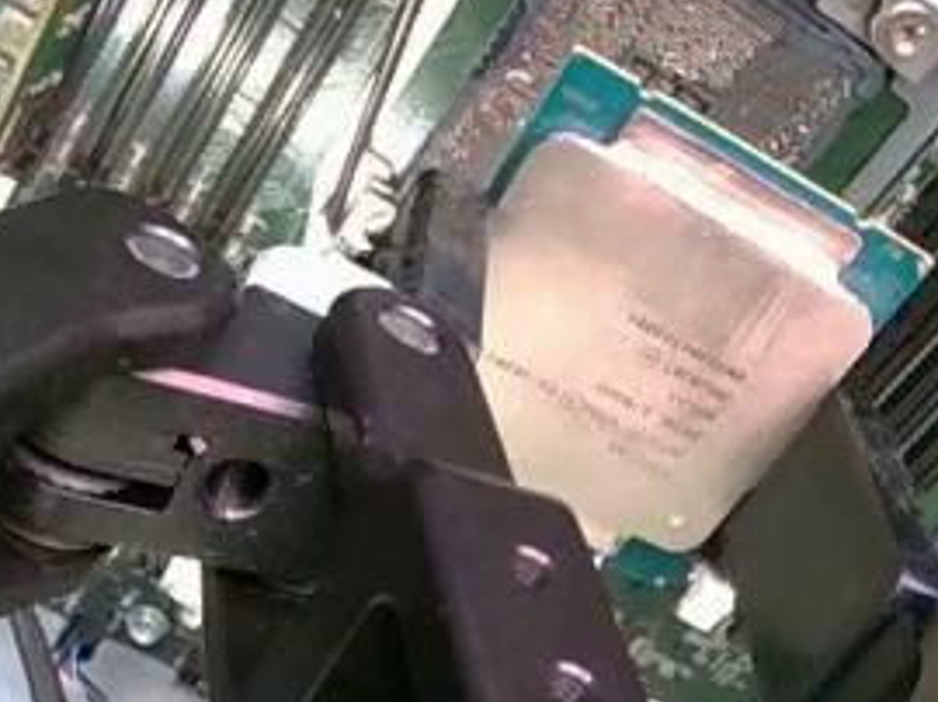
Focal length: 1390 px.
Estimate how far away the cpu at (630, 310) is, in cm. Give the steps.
Actual size ≈ 4.1 cm
Endpoints: (492, 221), (804, 423)
Size in pixels = √((804 − 492)² + (423 − 221)²) = 372 px
Depth = focal length × actual size / size in pixels = 1390 × 4.1 / 372 = 15.3 cm
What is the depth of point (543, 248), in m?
0.14
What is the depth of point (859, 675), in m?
0.13
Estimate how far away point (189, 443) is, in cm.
10.3
